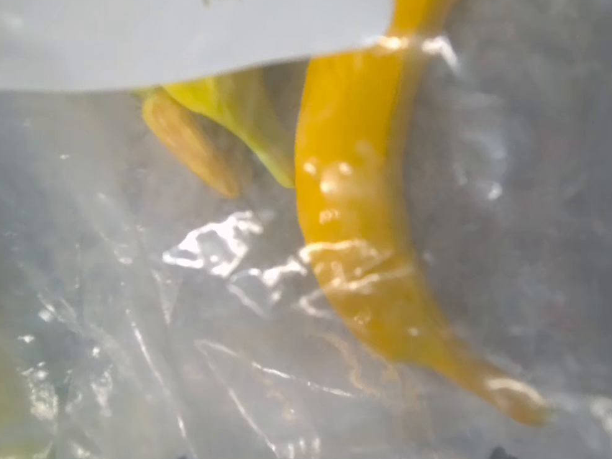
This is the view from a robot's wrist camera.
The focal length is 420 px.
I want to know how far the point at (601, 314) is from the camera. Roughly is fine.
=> 123 mm.
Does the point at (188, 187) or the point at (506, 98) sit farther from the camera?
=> The point at (188, 187).
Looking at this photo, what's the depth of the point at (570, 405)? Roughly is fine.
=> 126 mm.
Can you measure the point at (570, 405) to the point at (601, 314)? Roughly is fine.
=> 29 mm.
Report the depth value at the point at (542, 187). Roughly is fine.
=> 129 mm.
